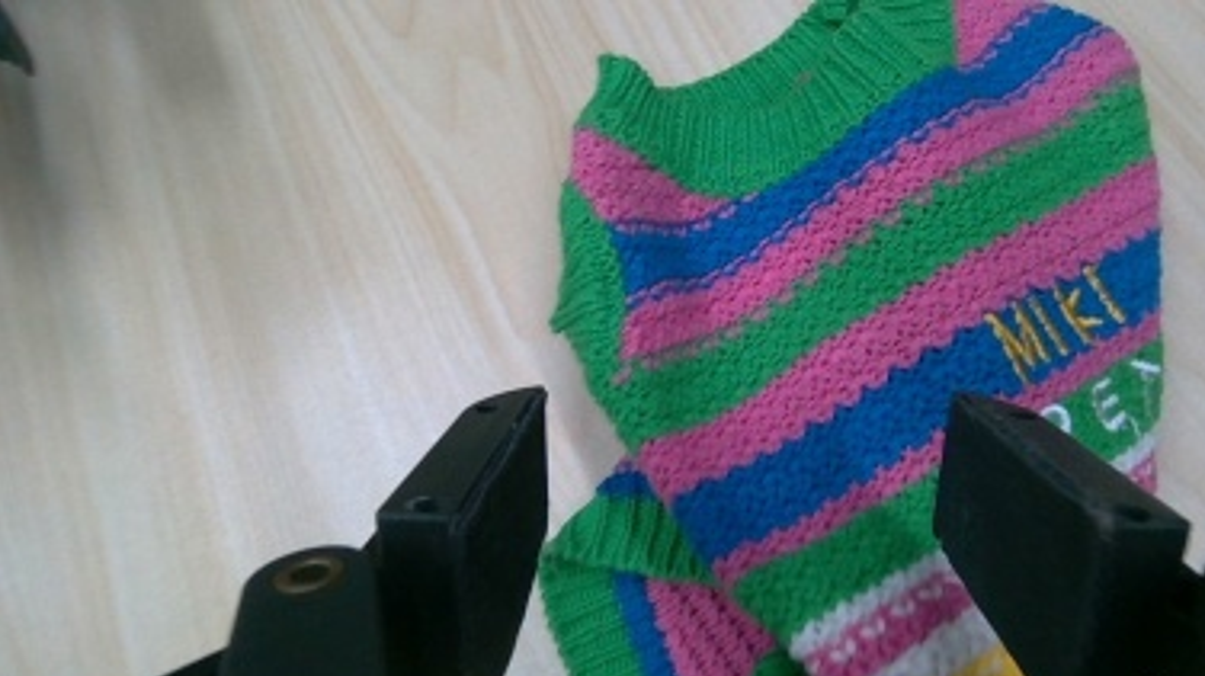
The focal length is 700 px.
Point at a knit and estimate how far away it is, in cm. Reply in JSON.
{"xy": [863, 213], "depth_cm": 13.9}
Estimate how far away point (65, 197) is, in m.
0.22
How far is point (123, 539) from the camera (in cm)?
18.3
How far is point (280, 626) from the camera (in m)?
0.06
